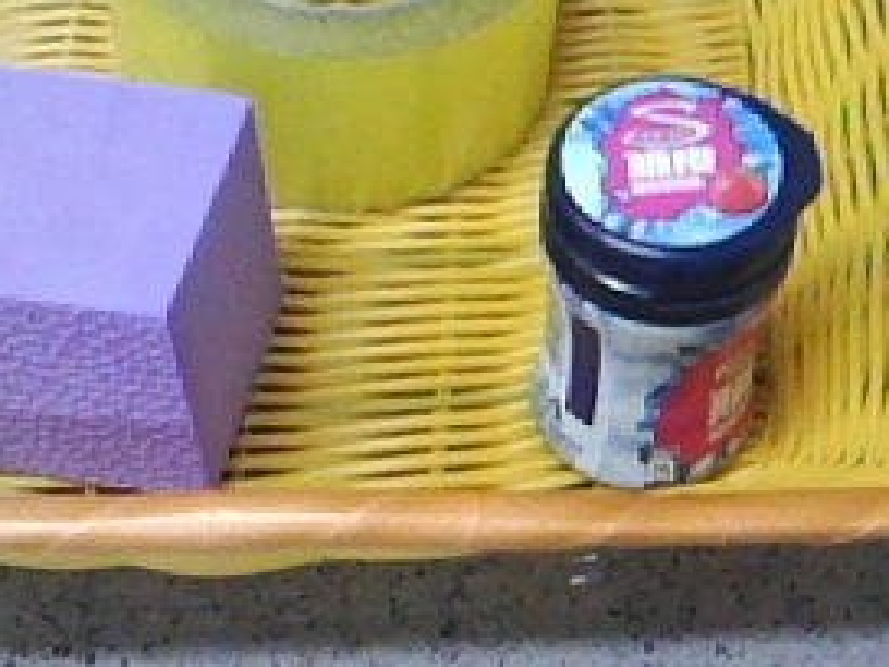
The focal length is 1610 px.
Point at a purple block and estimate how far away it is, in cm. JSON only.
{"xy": [73, 266], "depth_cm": 29.7}
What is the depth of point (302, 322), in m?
0.369
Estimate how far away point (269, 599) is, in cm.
33.9
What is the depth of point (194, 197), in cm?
30.7
